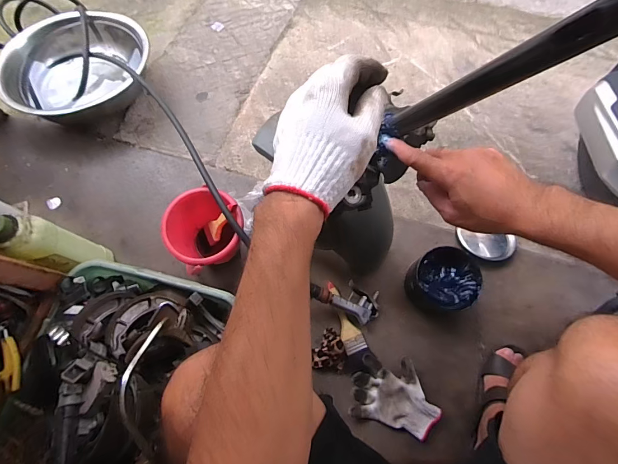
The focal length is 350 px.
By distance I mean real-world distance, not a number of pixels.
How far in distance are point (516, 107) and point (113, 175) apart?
3.497ft

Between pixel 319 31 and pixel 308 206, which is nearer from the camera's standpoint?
pixel 308 206

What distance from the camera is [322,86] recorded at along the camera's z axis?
26.1 centimetres

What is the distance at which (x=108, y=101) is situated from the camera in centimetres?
88.9

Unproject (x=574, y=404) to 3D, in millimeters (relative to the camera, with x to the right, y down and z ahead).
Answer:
(198, 129, 263)

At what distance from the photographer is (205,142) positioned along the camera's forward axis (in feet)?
2.835

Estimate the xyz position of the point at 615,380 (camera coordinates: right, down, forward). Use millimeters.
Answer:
(216, 104, 248)

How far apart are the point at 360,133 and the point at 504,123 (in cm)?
86.2

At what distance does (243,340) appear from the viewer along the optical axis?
0.238m

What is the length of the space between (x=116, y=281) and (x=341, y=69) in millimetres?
552

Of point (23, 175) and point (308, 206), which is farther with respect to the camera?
point (23, 175)

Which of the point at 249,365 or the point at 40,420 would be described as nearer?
the point at 249,365

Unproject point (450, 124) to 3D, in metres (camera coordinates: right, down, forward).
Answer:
(0.377, -0.287, 0.938)

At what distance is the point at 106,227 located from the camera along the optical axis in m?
0.800

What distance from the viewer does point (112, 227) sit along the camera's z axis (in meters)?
0.799

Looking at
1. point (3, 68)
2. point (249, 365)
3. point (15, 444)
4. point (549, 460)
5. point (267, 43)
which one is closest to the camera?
point (249, 365)

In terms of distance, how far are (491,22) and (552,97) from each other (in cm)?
39.4

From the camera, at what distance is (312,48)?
1051 mm

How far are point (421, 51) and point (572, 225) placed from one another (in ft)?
3.131

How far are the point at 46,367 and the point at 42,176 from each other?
1.696ft

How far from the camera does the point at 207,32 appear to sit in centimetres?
104.5

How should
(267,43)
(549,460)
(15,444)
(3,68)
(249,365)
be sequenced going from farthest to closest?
(267,43)
(3,68)
(15,444)
(549,460)
(249,365)

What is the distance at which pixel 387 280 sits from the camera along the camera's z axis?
756 mm
